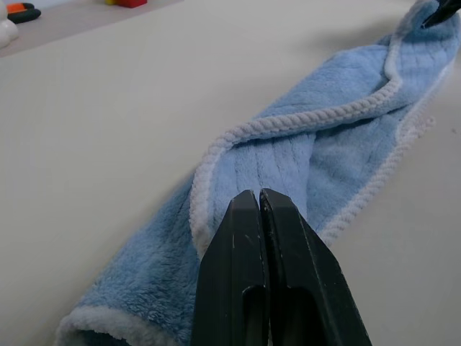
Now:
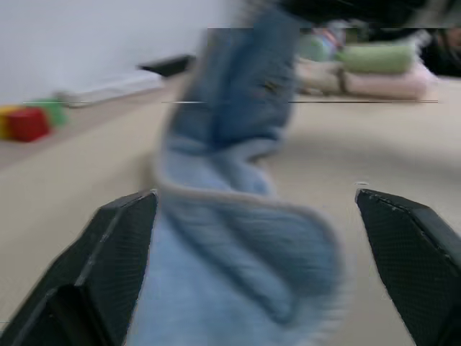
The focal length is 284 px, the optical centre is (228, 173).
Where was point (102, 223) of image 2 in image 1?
on the gripper
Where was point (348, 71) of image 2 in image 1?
out of view
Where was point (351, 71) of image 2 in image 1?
out of view
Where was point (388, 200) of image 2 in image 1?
on the gripper
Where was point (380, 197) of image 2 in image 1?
on the gripper
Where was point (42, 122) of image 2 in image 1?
out of view
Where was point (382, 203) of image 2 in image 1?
on the gripper
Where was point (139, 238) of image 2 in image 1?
on the gripper
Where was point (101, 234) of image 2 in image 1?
on the gripper
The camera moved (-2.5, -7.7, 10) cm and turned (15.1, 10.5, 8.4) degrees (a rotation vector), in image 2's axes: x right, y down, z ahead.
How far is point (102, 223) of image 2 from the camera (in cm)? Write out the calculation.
Match in image 1: it moves with the camera, so can't triangulate
Depth ≈ 7.0 cm
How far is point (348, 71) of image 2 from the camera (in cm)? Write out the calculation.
Match in image 1: out of view, so can't triangulate
Depth ≈ 53.5 cm
